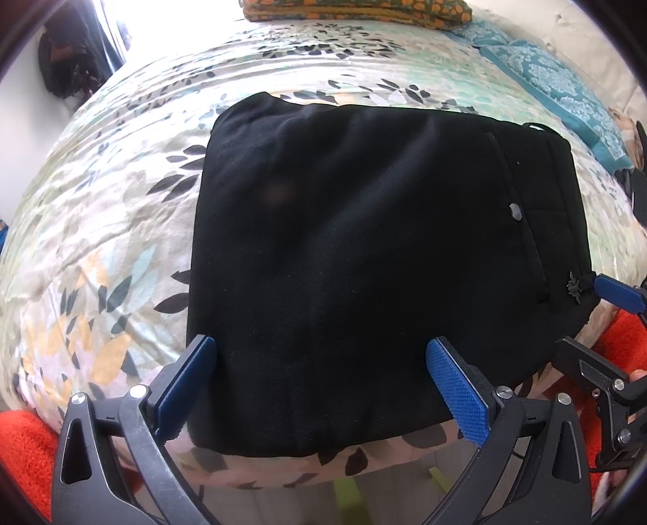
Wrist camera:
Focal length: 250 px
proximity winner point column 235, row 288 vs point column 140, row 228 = point column 235, row 288
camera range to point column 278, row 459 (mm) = 108
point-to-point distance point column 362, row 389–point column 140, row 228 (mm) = 203
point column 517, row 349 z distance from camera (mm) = 98
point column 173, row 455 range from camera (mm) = 101
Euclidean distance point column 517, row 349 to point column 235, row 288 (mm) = 153
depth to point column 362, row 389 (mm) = 101
